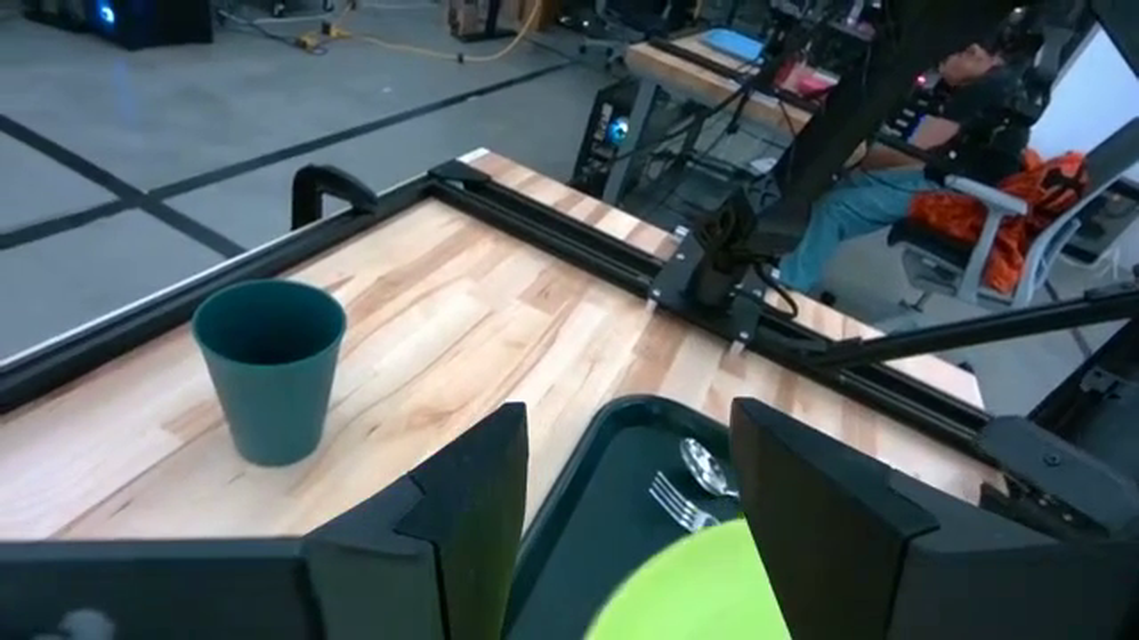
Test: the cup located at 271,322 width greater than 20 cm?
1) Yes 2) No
2
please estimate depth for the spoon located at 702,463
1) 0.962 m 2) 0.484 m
2
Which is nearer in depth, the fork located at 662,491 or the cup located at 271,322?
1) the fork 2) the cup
2
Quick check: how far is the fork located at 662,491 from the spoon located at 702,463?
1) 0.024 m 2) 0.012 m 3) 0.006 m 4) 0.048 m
4
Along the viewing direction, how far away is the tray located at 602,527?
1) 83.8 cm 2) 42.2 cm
2
